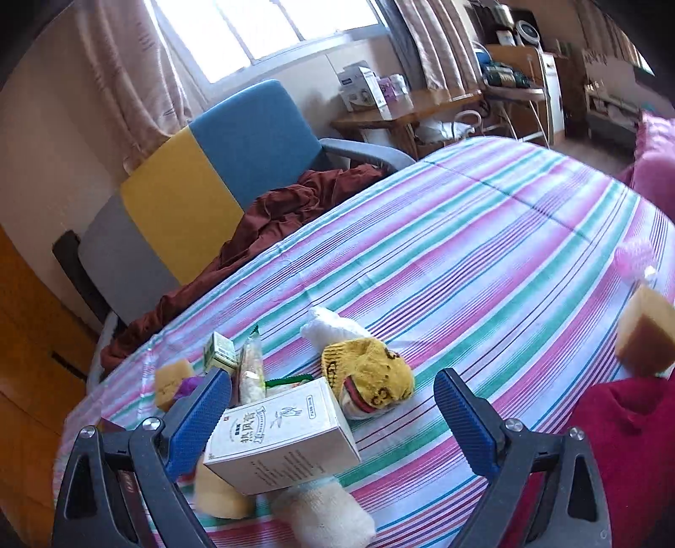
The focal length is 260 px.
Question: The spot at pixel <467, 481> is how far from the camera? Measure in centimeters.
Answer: Approx. 12.7 centimeters

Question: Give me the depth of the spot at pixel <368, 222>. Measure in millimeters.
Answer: Approx. 381 millimeters

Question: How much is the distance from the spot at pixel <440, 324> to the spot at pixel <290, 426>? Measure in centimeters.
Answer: Approx. 16.1 centimeters

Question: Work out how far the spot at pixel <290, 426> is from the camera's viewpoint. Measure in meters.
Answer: Approx. 0.140 meters

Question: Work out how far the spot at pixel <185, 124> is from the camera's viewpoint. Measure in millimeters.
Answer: Approx. 782 millimeters

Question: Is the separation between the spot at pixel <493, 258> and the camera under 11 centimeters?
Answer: No

